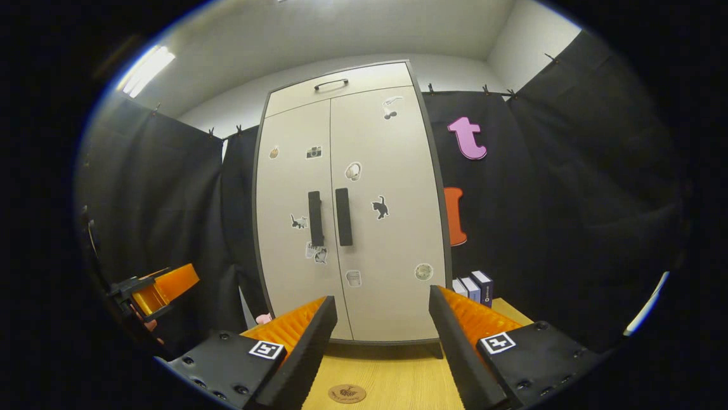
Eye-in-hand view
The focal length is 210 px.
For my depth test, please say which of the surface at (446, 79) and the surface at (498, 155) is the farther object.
surface at (446, 79)
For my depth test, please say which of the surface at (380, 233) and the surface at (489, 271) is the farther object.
surface at (489, 271)
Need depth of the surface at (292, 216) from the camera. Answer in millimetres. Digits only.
519
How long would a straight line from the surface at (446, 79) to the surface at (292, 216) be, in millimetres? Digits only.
1565
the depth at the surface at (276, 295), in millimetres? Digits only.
508
